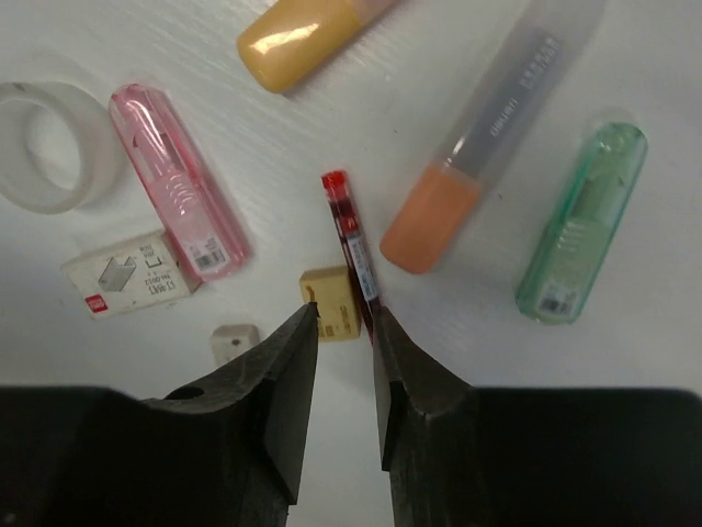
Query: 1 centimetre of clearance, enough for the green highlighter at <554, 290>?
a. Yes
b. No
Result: b
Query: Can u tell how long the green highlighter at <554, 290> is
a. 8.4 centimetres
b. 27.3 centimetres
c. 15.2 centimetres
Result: a
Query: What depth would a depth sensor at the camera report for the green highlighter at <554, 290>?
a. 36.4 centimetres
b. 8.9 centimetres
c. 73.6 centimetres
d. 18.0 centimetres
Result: d
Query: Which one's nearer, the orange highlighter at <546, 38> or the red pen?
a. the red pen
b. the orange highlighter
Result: b
